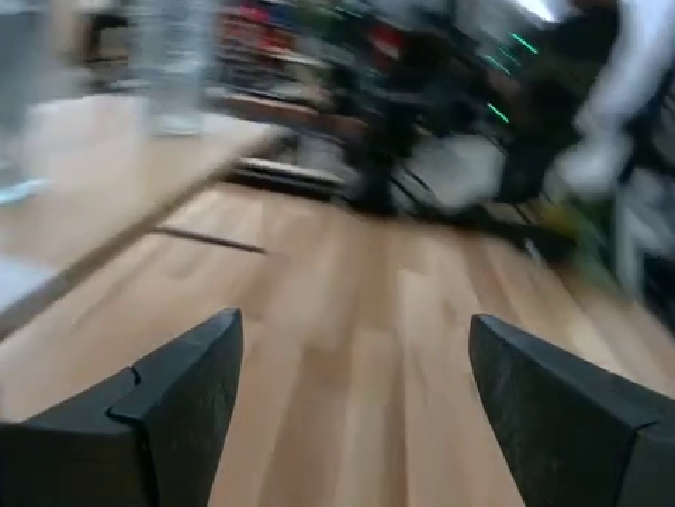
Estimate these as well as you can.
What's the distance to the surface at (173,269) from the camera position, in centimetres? Around 50.8 centimetres.
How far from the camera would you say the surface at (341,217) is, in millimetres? The camera is 751 millimetres from the surface at (341,217).
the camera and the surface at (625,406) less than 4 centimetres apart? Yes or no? No
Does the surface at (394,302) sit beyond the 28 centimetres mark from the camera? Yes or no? Yes
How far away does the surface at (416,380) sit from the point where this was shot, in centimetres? It's roughly 40.2 centimetres from the lens.
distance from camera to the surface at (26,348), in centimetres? I'd estimate 34.6 centimetres.
